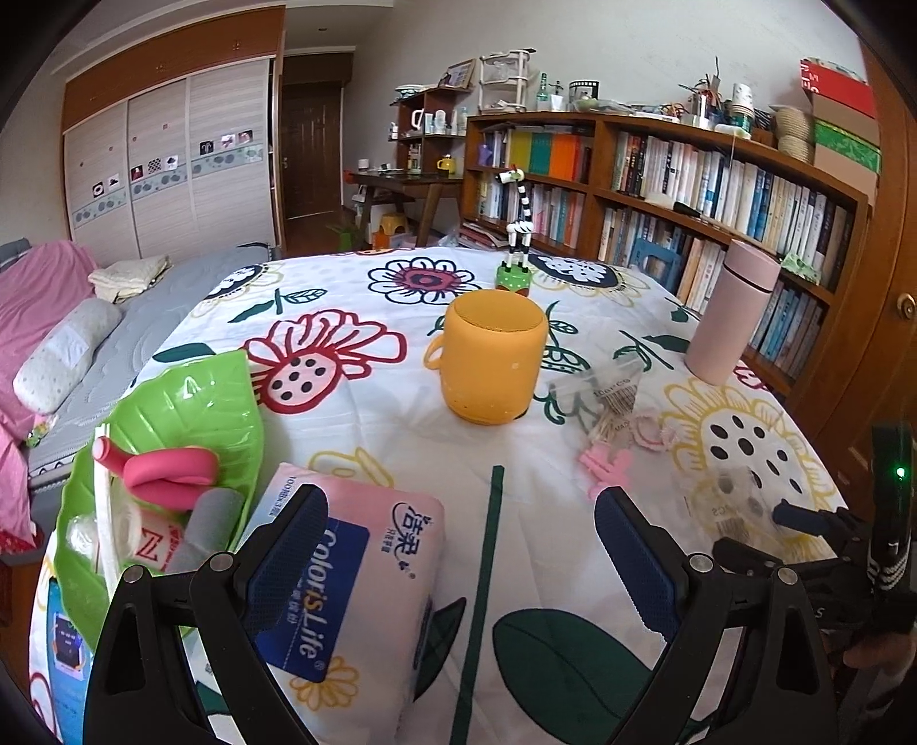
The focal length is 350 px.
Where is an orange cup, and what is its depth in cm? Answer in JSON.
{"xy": [493, 356], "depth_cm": 21.5}
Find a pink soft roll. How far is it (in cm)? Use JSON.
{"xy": [167, 467], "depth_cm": 13.7}
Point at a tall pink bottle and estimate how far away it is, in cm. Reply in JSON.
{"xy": [734, 316], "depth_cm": 27.8}
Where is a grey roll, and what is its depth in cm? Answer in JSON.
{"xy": [210, 516], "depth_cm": 14.6}
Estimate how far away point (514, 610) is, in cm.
15.8
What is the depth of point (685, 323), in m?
0.44
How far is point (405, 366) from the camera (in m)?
0.31
